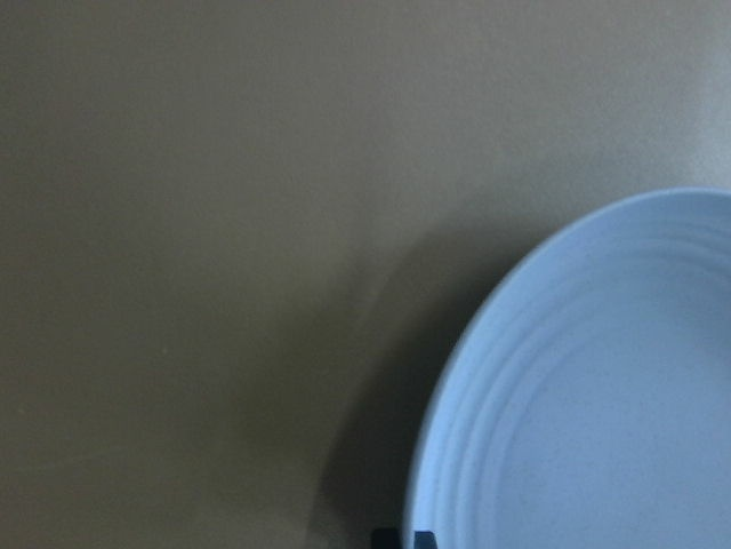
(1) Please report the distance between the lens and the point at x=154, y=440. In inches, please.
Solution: 5.8 in
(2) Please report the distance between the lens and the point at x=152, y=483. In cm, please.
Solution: 14.7 cm
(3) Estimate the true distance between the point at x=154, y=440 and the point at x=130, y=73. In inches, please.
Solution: 4.0 in
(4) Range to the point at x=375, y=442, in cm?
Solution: 16.8 cm
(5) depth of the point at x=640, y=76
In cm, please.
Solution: 20.2 cm
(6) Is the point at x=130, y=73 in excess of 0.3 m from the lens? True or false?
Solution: False
